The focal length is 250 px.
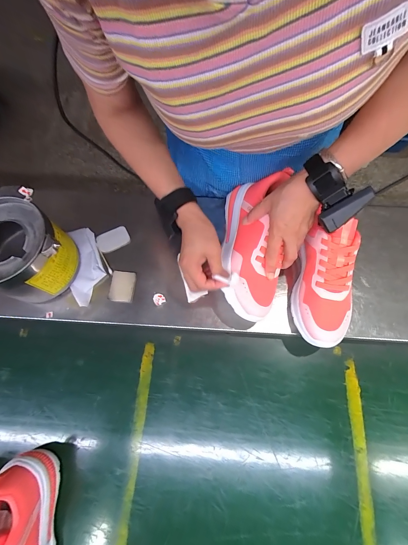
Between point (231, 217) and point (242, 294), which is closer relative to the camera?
point (242, 294)

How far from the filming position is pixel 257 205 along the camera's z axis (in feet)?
1.249

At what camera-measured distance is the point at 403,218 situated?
0.503 meters

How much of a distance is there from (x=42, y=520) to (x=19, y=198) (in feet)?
1.477

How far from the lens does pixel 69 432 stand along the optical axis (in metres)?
0.404

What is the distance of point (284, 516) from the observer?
0.359m

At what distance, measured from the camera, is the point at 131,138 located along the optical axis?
337 mm

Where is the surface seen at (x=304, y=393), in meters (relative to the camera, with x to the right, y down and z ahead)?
(0.165, 0.199, 0.413)

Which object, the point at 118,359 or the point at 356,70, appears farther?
the point at 118,359

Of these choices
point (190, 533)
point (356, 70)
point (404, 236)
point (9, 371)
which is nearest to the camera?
point (356, 70)

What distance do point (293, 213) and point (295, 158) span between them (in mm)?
127

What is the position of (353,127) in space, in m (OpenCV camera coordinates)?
(0.177, -0.171, 0.299)

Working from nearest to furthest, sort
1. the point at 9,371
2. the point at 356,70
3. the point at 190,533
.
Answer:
the point at 356,70 < the point at 190,533 < the point at 9,371

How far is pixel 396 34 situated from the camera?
173mm

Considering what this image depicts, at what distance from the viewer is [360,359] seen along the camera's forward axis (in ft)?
1.409

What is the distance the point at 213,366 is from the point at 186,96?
374 millimetres

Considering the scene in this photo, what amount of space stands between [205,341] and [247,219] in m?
0.217

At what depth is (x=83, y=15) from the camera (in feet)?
0.643

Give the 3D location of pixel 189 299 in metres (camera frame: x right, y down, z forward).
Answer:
(-0.024, 0.047, 0.442)

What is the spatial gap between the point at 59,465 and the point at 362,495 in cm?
45.4

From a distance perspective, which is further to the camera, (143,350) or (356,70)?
(143,350)

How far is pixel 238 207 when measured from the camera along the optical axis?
0.432m

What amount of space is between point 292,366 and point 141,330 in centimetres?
27.4
